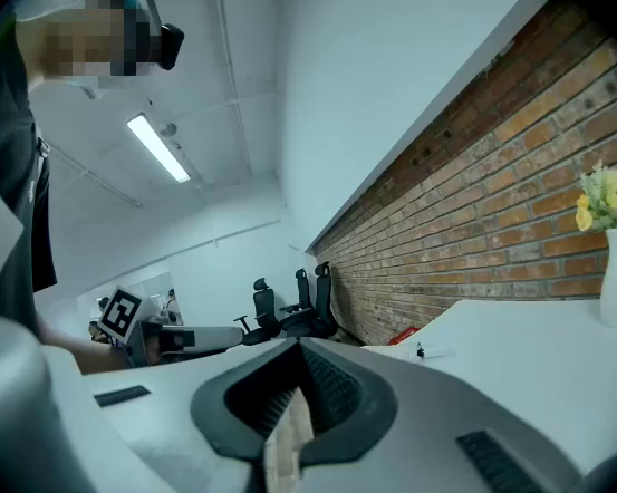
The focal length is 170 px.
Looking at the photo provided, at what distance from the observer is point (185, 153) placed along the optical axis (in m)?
1.91

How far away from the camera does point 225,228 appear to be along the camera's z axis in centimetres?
270.9

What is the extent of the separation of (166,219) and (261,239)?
6.259 ft

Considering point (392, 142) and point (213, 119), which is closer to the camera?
point (392, 142)

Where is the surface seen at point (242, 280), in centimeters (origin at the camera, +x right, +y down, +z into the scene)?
(-107.3, 55.5, 260.2)

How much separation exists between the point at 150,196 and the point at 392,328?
4256 millimetres

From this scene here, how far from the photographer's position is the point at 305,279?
246.2 centimetres

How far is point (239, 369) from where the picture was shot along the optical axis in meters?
0.07

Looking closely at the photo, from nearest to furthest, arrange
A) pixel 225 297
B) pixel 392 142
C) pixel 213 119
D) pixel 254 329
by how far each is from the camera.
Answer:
pixel 392 142, pixel 213 119, pixel 254 329, pixel 225 297

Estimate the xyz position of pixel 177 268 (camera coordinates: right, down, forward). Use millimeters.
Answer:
(-2271, 373, 2471)

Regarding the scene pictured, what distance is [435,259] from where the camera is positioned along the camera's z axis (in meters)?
0.67

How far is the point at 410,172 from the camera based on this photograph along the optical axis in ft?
2.22

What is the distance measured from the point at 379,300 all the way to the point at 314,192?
1096 mm

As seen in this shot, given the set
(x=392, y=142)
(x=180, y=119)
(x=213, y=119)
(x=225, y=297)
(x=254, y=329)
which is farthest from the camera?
(x=225, y=297)

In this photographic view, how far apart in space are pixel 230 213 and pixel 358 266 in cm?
236.3

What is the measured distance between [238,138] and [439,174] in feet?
8.28

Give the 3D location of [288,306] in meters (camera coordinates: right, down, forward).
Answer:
(-0.313, 0.941, 2.546)

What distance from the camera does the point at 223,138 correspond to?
198.6 centimetres

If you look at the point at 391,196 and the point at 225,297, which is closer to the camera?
the point at 391,196

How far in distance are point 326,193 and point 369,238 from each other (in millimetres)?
479

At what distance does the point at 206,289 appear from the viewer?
97.96 inches

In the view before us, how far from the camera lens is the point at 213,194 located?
2777mm

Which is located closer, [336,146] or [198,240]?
[336,146]
